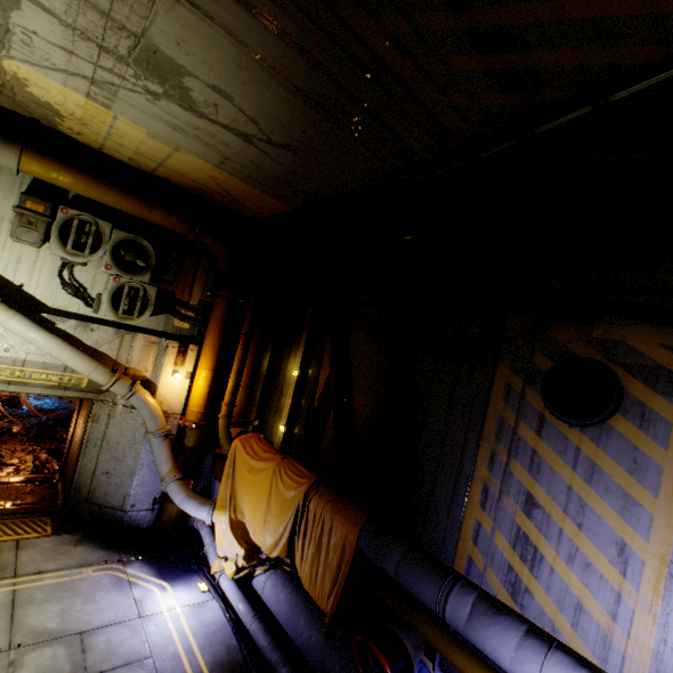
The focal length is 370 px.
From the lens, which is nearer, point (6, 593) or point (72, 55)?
point (72, 55)

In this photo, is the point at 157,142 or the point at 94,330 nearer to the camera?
the point at 157,142

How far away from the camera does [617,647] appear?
12.2ft

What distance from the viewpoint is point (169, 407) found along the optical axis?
7.79 m

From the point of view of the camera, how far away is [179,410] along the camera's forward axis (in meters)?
7.93

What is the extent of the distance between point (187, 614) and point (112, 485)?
3.22 metres

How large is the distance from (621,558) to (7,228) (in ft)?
32.4

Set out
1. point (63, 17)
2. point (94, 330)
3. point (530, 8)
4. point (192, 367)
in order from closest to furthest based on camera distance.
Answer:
point (530, 8)
point (63, 17)
point (94, 330)
point (192, 367)

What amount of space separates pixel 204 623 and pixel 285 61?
7.56m

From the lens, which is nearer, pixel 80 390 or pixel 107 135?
pixel 107 135

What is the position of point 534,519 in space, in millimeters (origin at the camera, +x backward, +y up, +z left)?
(-4495, -2261, -2432)

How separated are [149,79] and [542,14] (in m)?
4.08

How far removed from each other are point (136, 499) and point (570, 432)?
803 centimetres

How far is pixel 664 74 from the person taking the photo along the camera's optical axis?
273 centimetres

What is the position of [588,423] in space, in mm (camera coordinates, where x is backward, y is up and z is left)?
(-4300, -1027, -2933)

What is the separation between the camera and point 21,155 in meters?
5.74

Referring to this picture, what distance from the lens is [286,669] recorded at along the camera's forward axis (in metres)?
4.77

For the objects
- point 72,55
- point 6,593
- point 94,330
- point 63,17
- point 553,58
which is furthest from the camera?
point 94,330

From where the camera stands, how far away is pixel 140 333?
7417mm

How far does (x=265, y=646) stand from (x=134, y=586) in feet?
8.22

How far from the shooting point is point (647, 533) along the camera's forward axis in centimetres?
374

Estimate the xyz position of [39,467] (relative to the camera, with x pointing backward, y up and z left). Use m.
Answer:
(-8.87, -3.26, 7.40)

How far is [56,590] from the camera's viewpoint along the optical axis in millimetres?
5466
